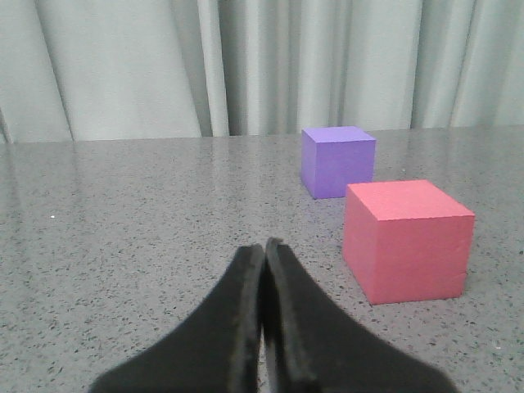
The nearer to the camera, of the pink-red cube @ (408,233) and the purple cube @ (337,153), is the pink-red cube.
The estimated distance from the purple cube @ (337,153) to the pink-red cube @ (408,233) is 0.17 metres.
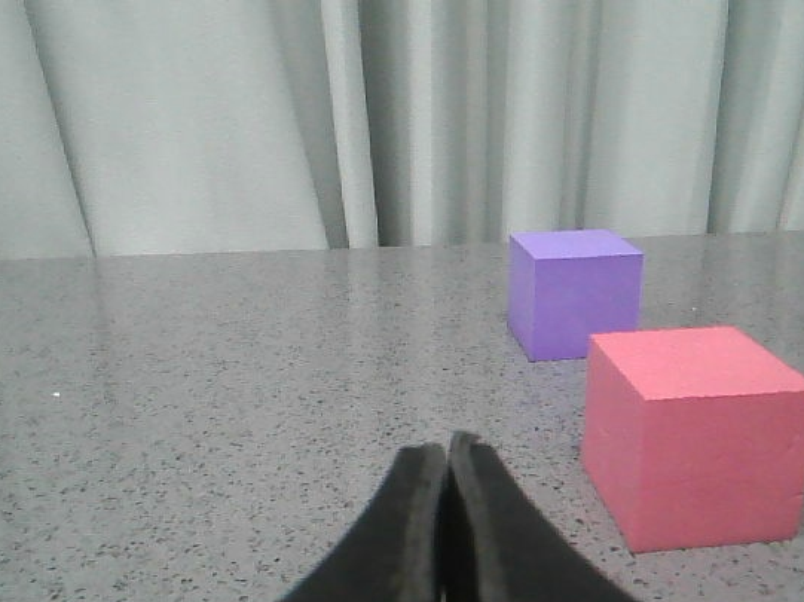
The nearer to the camera, of the purple cube @ (572,278) and the pink-red cube @ (702,422), is the pink-red cube.
The estimated distance from the pink-red cube @ (702,422) to the purple cube @ (572,278) is 0.17 metres.
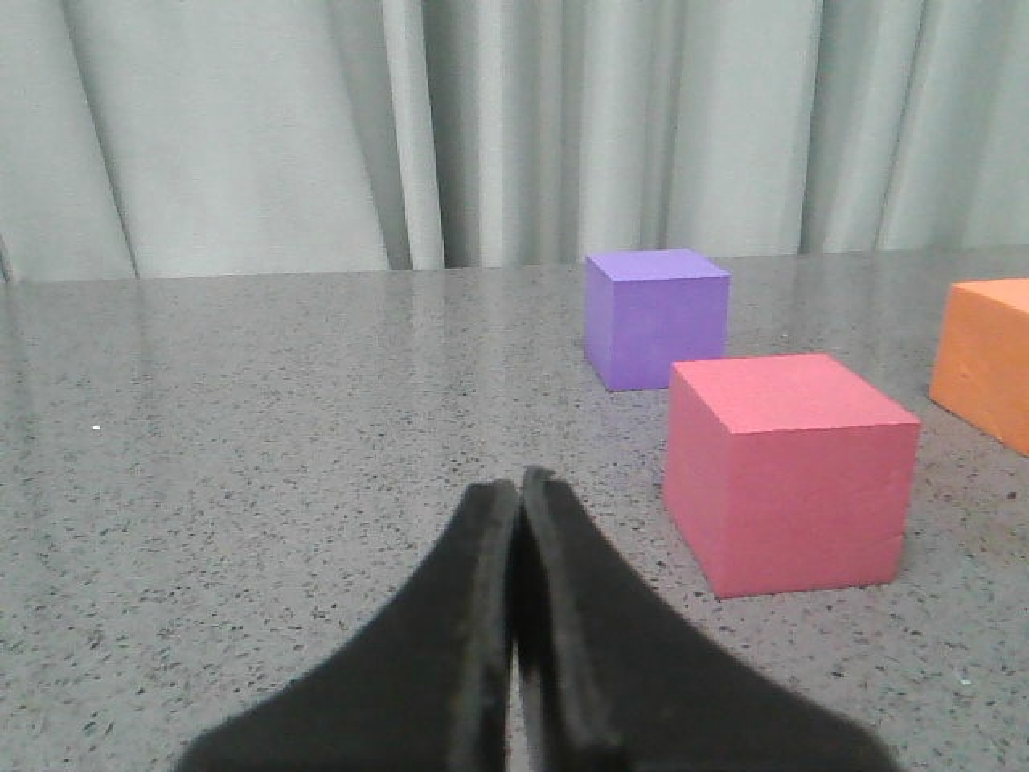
The nearer to the camera, of the pink-red cube @ (791,465) and the orange cube @ (981,377), is the pink-red cube.
The estimated distance from the pink-red cube @ (791,465) to the purple cube @ (655,304) is 0.17 metres.
